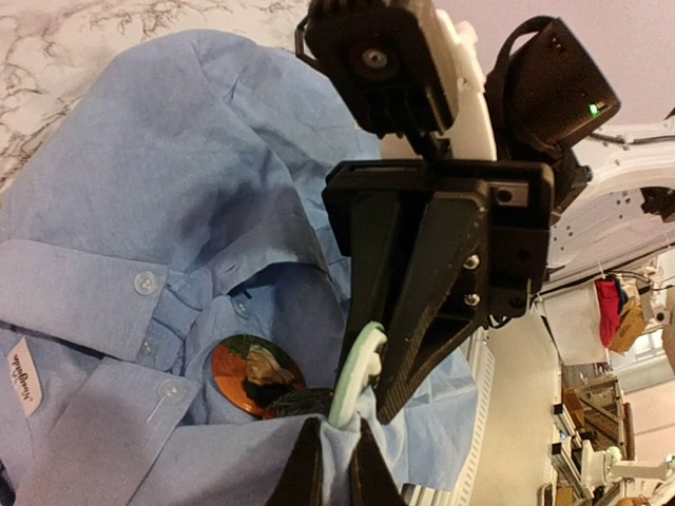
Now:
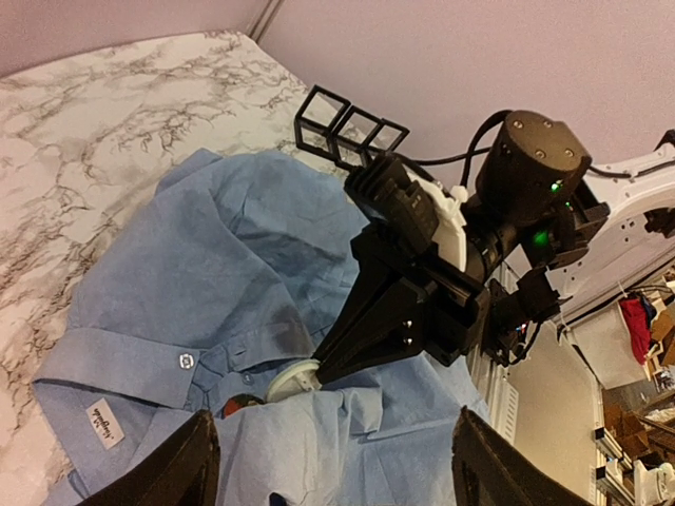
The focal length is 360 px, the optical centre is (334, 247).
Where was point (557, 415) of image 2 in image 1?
[525, 386]
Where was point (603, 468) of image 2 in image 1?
[559, 444]
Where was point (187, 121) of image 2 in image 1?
[175, 9]
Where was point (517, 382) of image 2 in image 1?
[495, 347]
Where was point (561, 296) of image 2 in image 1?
[549, 265]
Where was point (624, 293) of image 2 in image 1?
[603, 274]
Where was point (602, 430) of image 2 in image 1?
[561, 406]
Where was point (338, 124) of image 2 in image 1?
hidden
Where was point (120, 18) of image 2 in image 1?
out of view
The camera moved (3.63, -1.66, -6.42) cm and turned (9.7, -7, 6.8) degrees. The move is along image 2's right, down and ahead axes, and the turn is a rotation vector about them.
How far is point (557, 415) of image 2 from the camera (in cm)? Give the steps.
Match in image 1: (525, 386)
Lens distortion: too large to triangulate
Depth by eye ≈ 56.9 cm
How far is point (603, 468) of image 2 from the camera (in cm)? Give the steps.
Match in image 1: (559, 444)
Lens distortion: too large to triangulate
Depth by eye ≈ 54.4 cm
